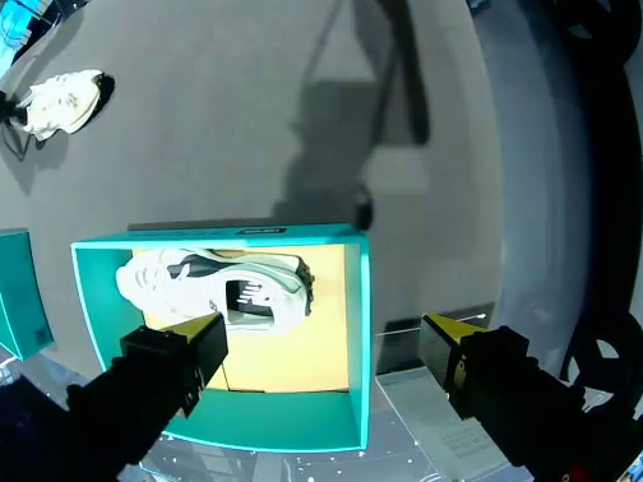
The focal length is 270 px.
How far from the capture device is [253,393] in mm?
410

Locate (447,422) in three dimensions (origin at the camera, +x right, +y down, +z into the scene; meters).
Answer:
(0.136, 0.209, 0.229)

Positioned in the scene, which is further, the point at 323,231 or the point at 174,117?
the point at 174,117

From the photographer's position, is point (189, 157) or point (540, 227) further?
point (540, 227)

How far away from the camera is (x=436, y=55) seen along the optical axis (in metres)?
0.343

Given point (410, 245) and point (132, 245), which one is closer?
point (132, 245)

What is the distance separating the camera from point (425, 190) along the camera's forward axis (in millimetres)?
379

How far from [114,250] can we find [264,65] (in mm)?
371

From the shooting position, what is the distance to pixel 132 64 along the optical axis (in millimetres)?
327

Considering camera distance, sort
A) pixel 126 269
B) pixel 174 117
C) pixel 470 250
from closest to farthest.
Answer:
pixel 126 269, pixel 174 117, pixel 470 250

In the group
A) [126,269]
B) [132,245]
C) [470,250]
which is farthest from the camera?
[470,250]

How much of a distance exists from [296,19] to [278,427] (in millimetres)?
639

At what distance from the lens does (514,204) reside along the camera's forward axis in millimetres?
388

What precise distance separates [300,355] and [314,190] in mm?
257

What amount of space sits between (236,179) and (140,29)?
401 millimetres

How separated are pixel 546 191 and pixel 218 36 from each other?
26.28 inches

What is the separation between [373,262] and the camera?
0.393m

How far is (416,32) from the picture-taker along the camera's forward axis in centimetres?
33.6

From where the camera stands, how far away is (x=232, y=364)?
15.96 inches

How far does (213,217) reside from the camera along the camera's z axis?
0.377 m

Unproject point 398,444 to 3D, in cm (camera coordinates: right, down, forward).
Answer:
(16.0, 45.4, 45.3)

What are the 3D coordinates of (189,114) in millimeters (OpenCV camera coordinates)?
(-209, -192, 351)

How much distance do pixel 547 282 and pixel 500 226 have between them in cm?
20.3
